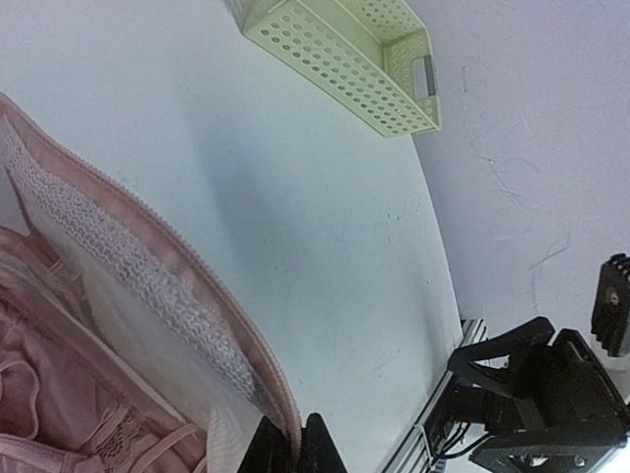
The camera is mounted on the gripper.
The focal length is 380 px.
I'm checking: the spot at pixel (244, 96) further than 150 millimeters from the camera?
Yes
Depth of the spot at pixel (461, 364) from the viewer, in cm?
22.7 centimeters
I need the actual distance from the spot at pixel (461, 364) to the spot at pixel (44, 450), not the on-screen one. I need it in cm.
25.1 centimeters
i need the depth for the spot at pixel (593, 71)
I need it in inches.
16.4 inches
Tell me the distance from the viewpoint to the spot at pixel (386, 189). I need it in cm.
50.2 centimeters
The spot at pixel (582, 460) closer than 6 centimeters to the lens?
No
